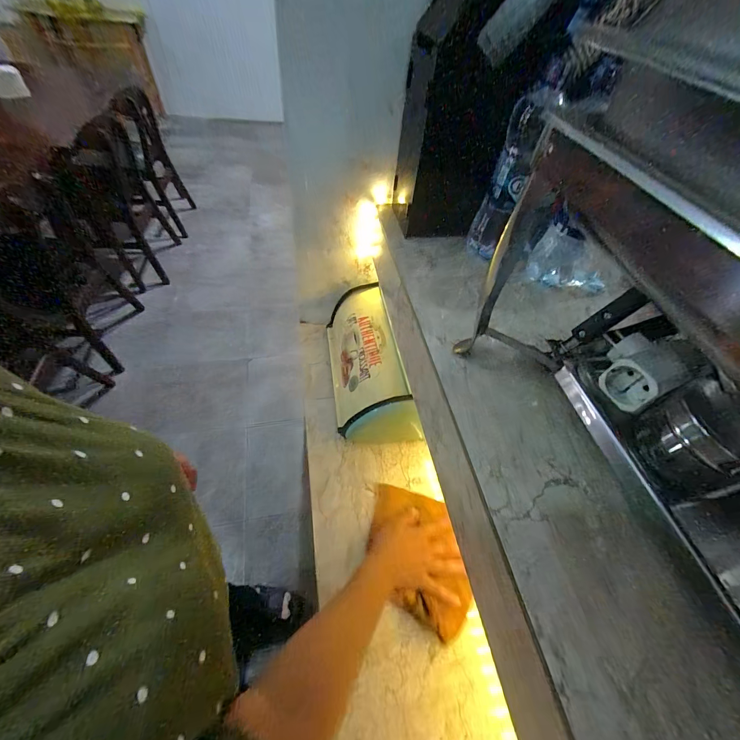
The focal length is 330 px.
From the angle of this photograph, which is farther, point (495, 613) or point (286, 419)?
point (286, 419)

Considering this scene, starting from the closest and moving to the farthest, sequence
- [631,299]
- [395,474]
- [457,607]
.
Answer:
[631,299], [457,607], [395,474]

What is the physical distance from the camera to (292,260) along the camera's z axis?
70.6 centimetres

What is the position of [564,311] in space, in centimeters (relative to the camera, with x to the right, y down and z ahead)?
(30.7, -9.2, 52.9)

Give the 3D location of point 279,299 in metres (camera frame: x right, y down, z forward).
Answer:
(-0.211, -0.164, 0.777)

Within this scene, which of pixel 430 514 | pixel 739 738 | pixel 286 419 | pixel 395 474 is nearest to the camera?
pixel 739 738

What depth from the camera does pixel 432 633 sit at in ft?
1.562

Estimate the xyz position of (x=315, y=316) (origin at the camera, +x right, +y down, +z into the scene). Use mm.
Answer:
(-133, -130, 821)

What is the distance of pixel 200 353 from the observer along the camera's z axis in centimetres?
77.0

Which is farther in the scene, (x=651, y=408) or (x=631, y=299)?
(x=631, y=299)

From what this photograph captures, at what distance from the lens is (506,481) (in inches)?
12.28

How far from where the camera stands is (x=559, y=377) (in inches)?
14.50

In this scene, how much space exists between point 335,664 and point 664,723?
0.879ft

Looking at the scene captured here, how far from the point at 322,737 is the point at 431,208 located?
638 millimetres

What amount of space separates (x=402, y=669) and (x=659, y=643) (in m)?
0.338

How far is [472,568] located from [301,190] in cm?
62.5

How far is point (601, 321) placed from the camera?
0.377 m

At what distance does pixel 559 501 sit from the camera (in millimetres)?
305

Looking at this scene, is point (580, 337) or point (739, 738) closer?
point (739, 738)

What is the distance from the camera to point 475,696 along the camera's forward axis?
1.439ft

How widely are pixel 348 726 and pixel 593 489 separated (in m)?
0.419

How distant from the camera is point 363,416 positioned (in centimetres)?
57.9

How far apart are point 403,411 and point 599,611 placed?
0.360 metres
